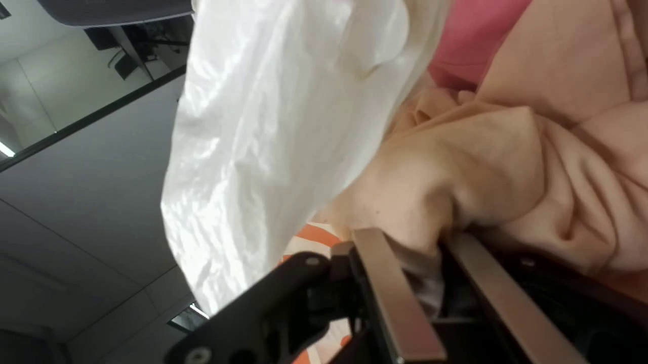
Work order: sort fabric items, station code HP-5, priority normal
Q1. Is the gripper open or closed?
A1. Partly open, with cloth between its jaws

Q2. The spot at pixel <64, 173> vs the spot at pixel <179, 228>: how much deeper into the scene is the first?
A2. 127.9 inches

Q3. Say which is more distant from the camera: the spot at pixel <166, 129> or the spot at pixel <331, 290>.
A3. The spot at pixel <166, 129>

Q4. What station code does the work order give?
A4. The station code is HP-5.

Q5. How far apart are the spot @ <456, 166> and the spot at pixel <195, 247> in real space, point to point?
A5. 4.4 inches

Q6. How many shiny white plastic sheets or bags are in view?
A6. One

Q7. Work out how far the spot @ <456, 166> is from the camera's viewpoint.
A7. 4.6 inches

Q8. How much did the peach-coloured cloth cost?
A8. Can't tell from the photo

